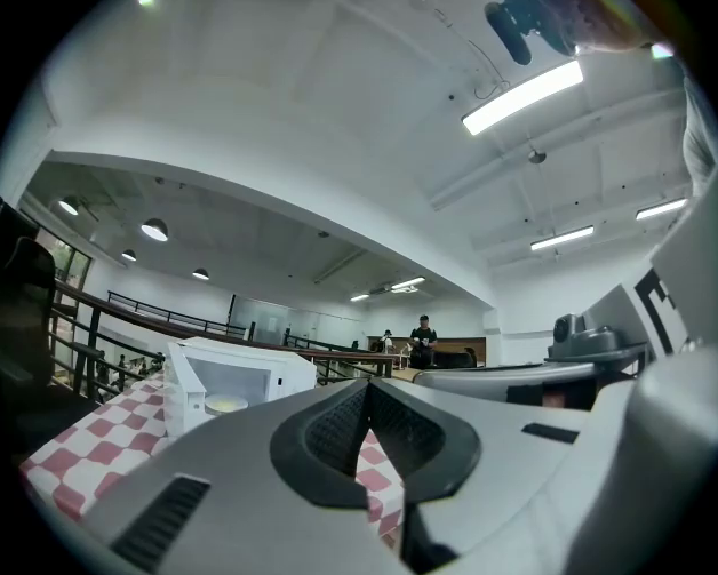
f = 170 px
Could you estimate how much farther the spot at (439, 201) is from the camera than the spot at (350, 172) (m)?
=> 0.71 metres.
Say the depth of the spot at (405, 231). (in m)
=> 2.16 metres.
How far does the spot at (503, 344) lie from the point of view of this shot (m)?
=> 3.31 metres.
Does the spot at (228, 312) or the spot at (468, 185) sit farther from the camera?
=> The spot at (228, 312).
